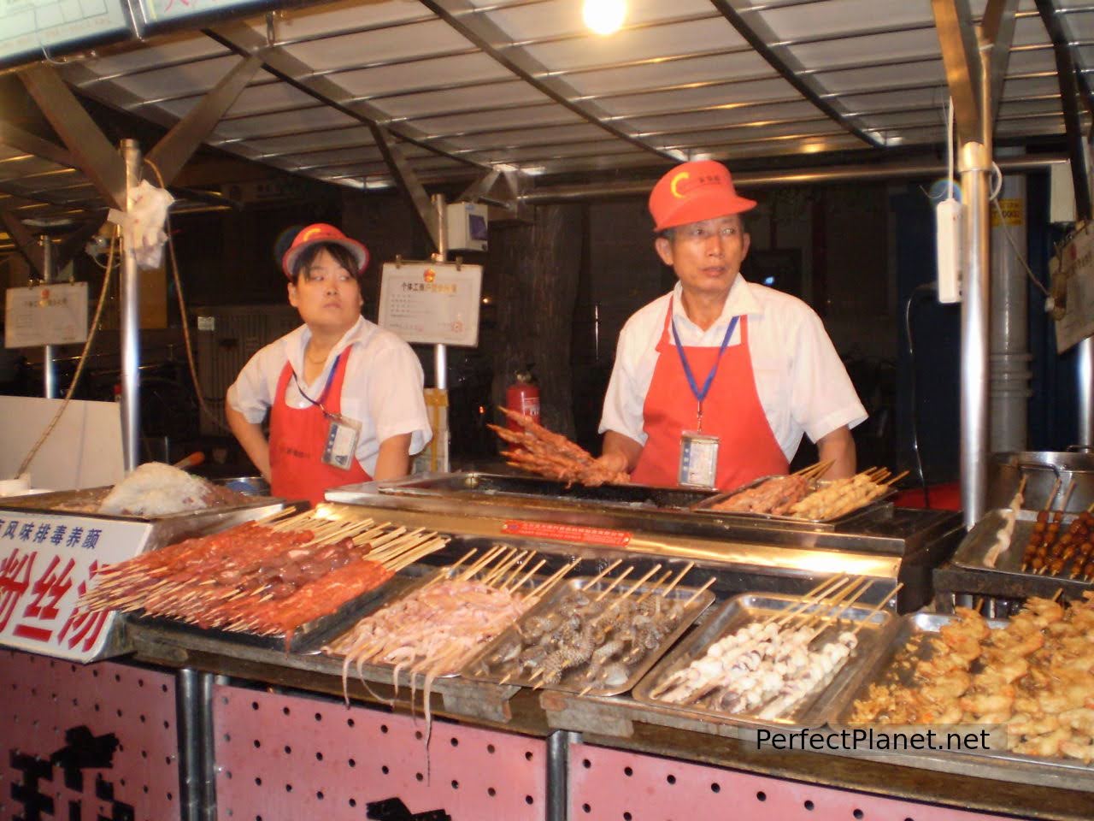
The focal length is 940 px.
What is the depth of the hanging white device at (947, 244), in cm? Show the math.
Edges: (948, 197), (948, 304)
Physical size ≈ 34.6 cm
Apparent size = 304 − 197 = 107 px
Depth = focal length × physical size / apparent size = 940 × 34.6 / 107 = 304.0 cm
